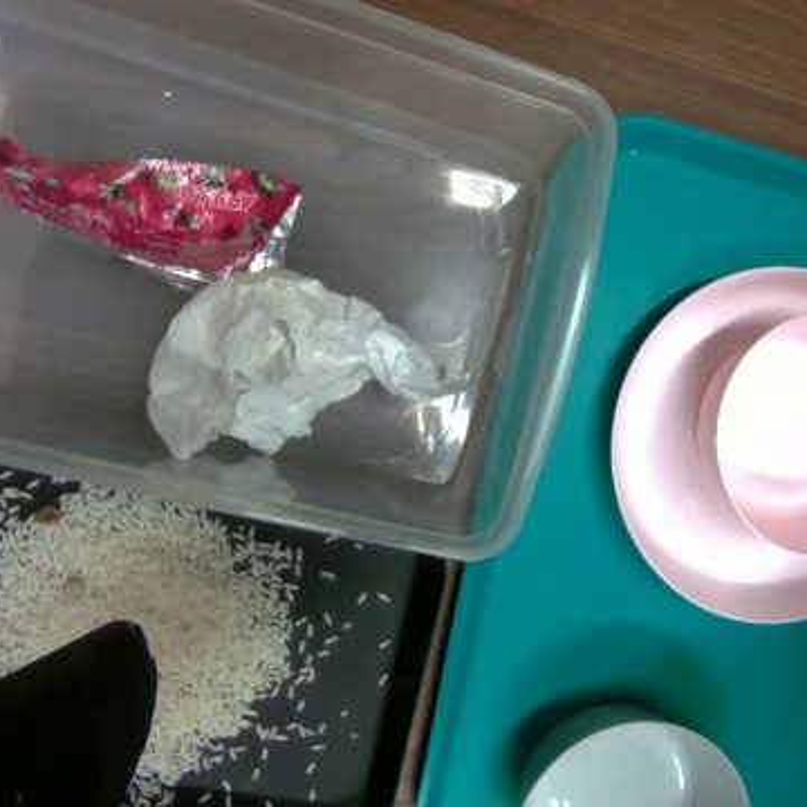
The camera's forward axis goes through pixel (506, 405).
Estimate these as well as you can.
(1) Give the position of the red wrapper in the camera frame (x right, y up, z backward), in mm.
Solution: (-138, 84, -321)
